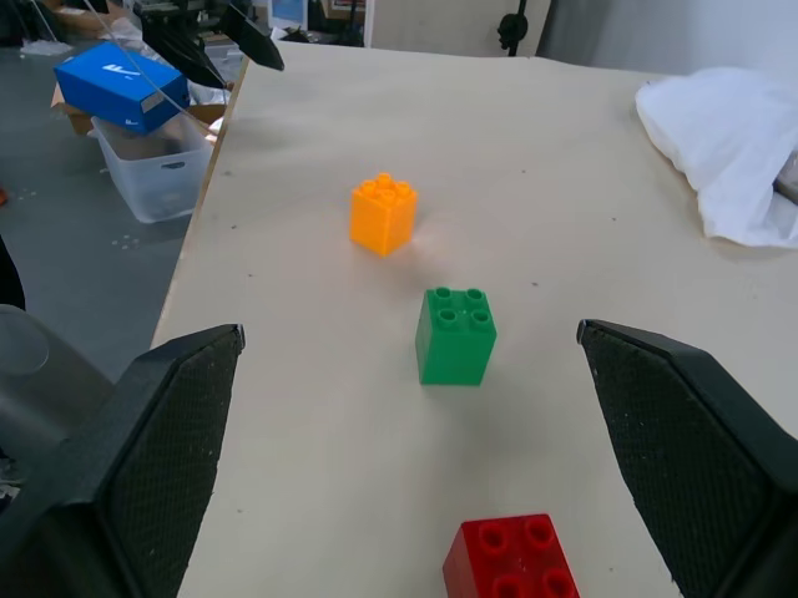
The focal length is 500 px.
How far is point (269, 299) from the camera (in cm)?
28.0
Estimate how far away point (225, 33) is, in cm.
43.0
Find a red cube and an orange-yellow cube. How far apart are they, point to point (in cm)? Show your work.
Red cube: pixel (508, 557), depth ≈ 15.0 cm
Orange-yellow cube: pixel (383, 204), depth ≈ 30.2 cm
Difference in the image plane ≈ 14.2 cm
Depth difference = 30.2 − 15.0 = 15.2 cm
Total distance = √(difference in the image plane² + depth difference²) = √(14.2² + 15.2²) = 20.8 cm
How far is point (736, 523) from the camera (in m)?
0.06
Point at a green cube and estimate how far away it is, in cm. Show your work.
Pixel: (455, 335)
Edges: (454, 383), (457, 290)
Apparent span = √((457 − 454)² + (383 − 290)²) = 93 px
Physical span ≈ 4.6 cm
Distance from the camera = focal length × physical span ÷ apparent span = 500 × 4.6 ÷ 93 = 24.7 cm
